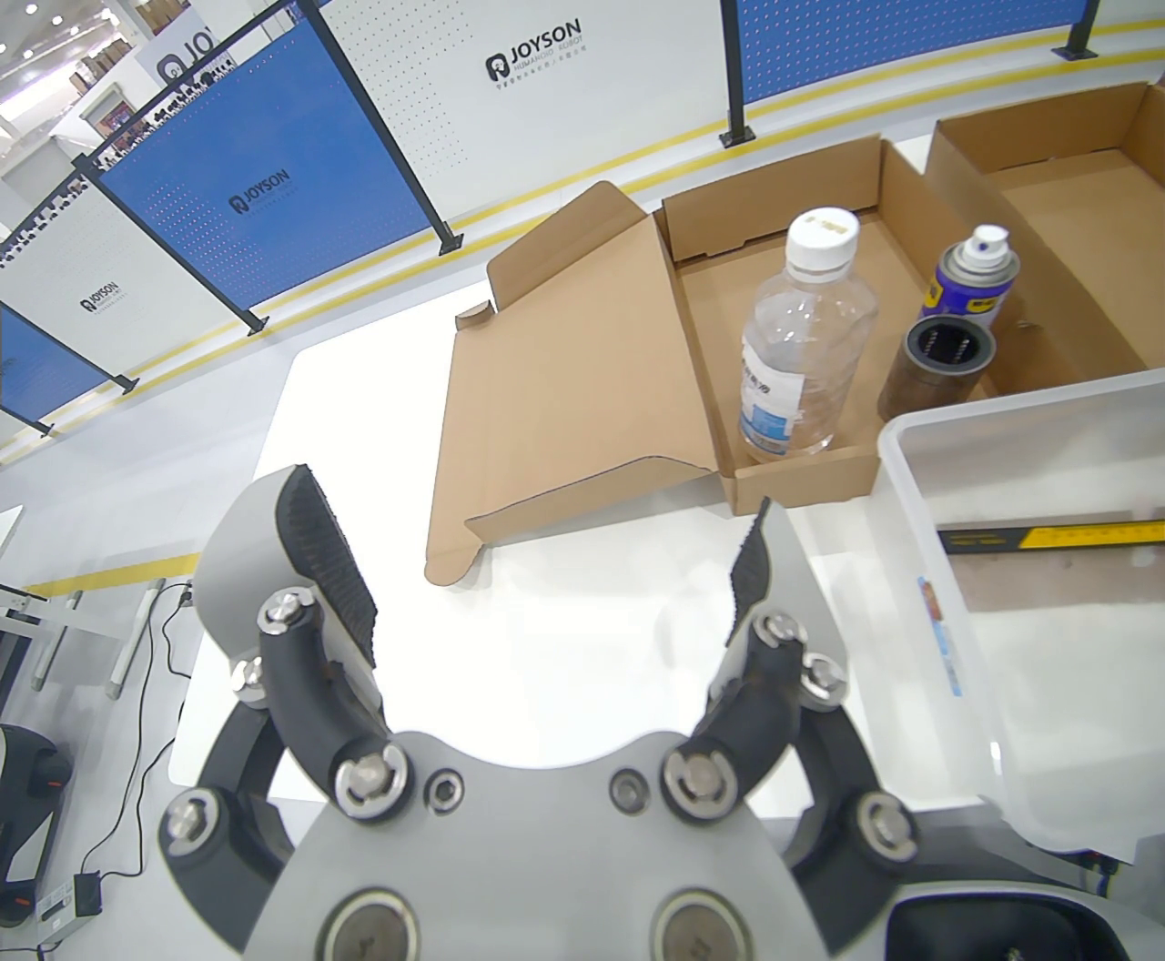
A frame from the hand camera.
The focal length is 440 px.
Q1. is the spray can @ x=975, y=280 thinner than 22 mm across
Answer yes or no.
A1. No.

